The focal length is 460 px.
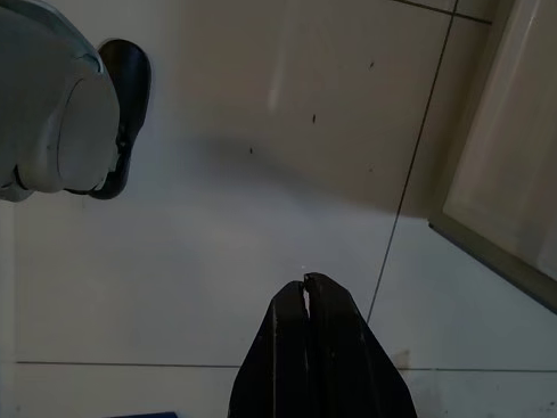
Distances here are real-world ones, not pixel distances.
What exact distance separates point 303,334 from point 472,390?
890 mm

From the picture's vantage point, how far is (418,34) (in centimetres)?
60.7

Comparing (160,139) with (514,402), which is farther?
(514,402)

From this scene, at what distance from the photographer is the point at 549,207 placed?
463 millimetres

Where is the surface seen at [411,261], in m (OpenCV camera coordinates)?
(0.206, 0.081, 0.719)

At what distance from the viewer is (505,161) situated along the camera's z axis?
0.534m

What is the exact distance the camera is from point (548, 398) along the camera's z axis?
2.913 ft

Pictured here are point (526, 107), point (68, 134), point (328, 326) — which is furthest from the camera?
point (526, 107)

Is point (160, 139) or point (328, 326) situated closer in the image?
point (328, 326)

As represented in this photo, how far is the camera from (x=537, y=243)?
1.544 feet

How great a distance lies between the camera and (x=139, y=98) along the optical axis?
1.824 feet

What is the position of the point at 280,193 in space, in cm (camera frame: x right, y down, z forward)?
(0.3, -2.2, 64.8)

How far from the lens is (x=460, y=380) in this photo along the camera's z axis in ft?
2.716

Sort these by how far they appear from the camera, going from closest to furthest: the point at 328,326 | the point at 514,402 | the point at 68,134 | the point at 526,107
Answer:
the point at 328,326 → the point at 68,134 → the point at 526,107 → the point at 514,402

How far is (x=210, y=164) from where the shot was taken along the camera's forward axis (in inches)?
24.38

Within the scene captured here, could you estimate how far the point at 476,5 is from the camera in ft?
1.997

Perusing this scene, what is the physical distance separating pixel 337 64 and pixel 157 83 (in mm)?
231

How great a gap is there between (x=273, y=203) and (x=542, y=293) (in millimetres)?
344

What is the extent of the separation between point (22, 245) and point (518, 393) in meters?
0.885

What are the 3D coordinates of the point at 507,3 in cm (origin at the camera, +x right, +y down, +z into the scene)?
(27.3, -24.5, 55.9)

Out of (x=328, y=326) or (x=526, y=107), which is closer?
(x=328, y=326)

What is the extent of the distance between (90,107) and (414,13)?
48.0 centimetres

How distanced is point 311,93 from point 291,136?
0.061 metres
